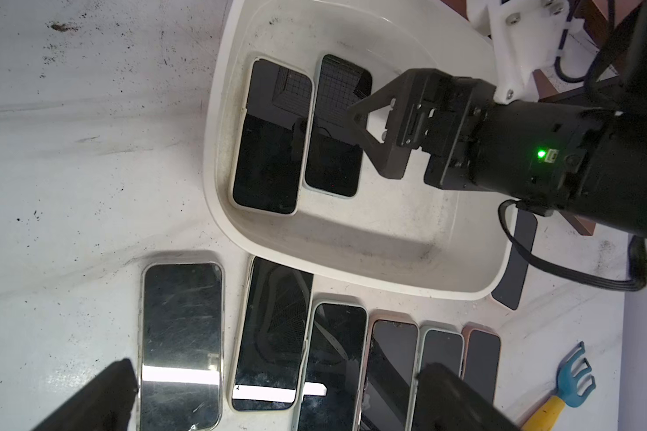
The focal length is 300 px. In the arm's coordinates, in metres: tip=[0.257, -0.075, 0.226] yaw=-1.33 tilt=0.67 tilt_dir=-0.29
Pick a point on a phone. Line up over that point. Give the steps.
Phone: pixel (271, 342)
Going straight down, the gripper lands at: (202, 287)
Error right in the image: about 0.071 m
Error up in the image: about -0.056 m
Image right, in the arm's axes = (cos(yaw), sin(yaw)) = (cos(-1.33), sin(-1.33)) = (0.238, -0.971)
Image up, in the arm's axes = (-sin(yaw), cos(yaw)) = (0.971, 0.238)
Move = error right * image right + error up * image up = 0.071 * (0.238, -0.971) + (-0.056) * (0.971, 0.238) = (-0.037, -0.082) m
Target = tip + move = (0.257, -0.075) + (-0.037, -0.082) = (0.220, -0.157) m
Distance to move = sqrt((-0.037)^2 + (-0.082)^2) = 0.090 m
Already lined up (within 0.02 m)? 0.090 >= 0.02, so no
